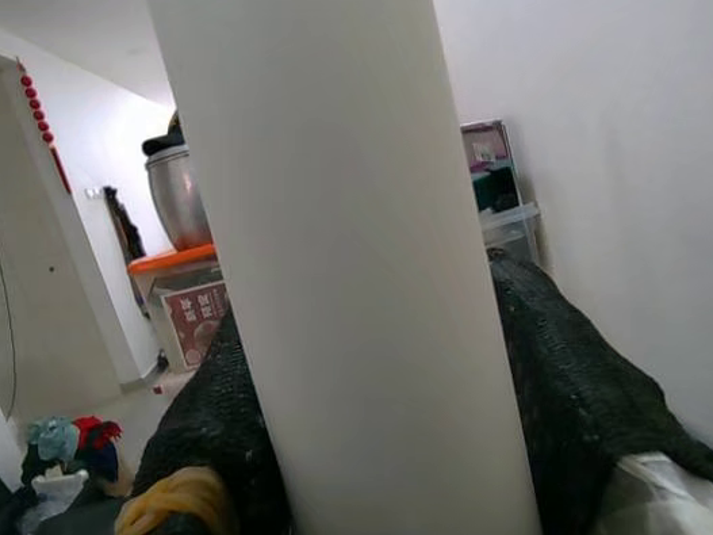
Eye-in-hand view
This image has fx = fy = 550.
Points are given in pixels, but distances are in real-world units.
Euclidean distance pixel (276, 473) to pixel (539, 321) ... 36 millimetres
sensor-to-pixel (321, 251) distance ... 55 millimetres
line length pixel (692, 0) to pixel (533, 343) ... 521 millimetres
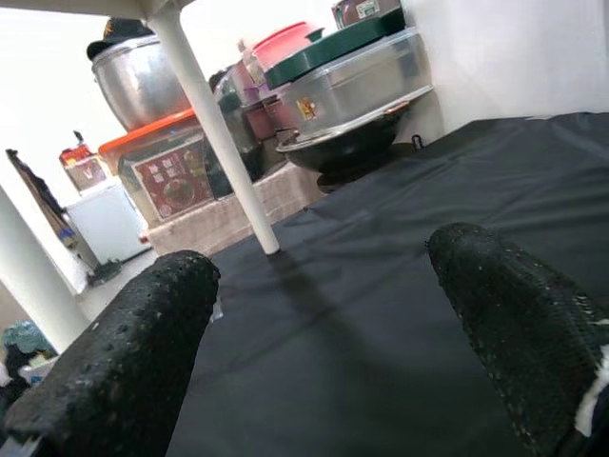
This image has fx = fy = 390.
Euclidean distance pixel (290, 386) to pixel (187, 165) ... 964 millimetres
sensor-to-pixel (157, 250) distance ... 1126 millimetres
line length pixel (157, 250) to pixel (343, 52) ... 742 millimetres
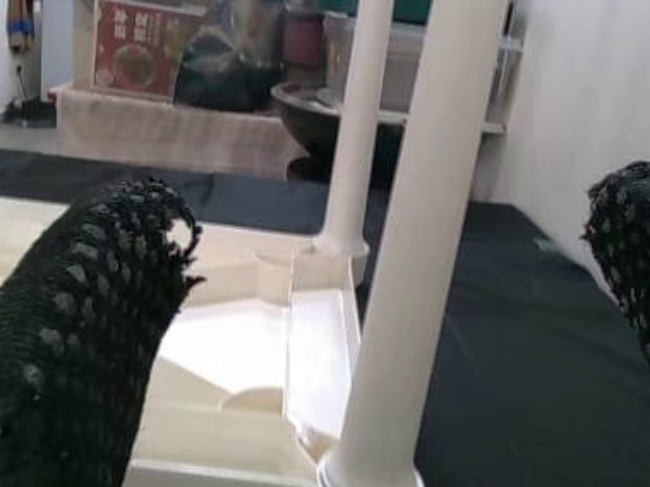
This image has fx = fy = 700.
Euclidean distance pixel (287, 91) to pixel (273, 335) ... 765 millimetres
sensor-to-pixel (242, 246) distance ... 631 millimetres
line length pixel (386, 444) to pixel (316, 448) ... 63 millimetres
